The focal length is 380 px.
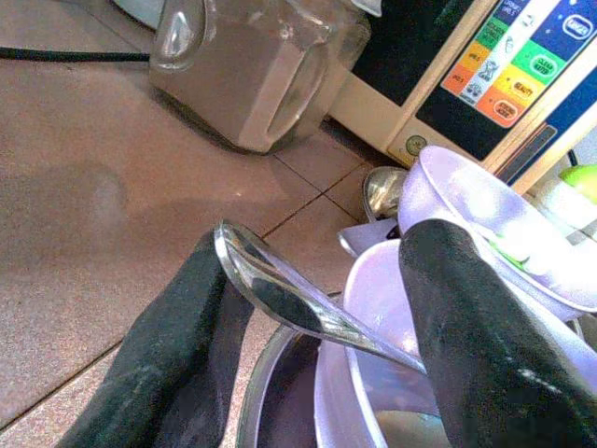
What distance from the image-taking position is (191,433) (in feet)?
0.202

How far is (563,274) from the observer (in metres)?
0.257

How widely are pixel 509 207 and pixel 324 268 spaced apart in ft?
0.562

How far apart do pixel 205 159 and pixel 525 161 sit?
0.833 feet

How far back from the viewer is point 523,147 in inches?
11.88

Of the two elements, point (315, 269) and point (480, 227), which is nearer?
point (315, 269)

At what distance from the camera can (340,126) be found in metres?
0.384

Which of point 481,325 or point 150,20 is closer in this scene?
point 481,325

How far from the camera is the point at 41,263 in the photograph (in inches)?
5.69

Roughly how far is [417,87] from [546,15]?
0.316 feet

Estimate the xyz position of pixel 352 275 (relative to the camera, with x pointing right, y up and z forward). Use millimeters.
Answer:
(18, -19, 134)

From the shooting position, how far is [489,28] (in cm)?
27.8

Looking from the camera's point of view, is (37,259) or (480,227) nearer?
(37,259)

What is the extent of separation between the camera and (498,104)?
0.968 ft

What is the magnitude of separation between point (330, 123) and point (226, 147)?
5.83 inches

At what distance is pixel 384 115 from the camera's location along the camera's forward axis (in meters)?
0.334

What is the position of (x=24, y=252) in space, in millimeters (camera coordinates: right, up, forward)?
(-107, -12, 144)
